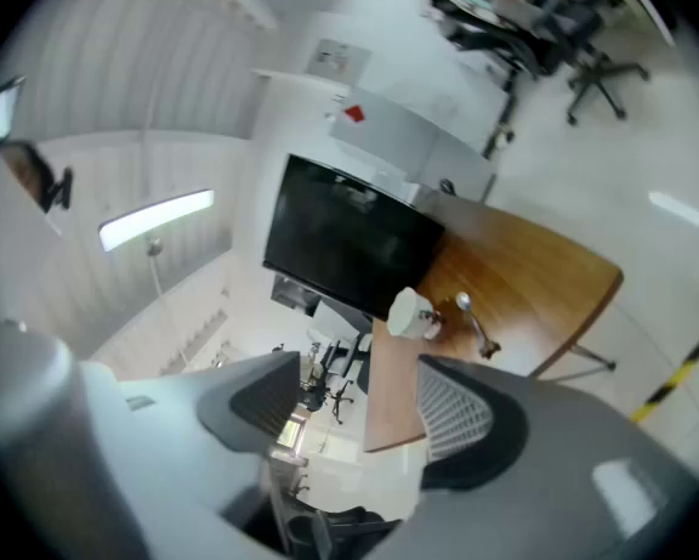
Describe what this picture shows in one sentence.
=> A tilted wide-angle view past a gripper's two fingers shows a wooden table holding a white cup, a spoon and a large black screen, in a bright white room with office chairs.
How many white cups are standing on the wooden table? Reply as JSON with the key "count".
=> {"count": 1}
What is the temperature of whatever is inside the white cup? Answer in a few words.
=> Can't tell from the photo.
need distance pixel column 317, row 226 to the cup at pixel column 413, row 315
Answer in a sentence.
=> They're about 13.2in apart.
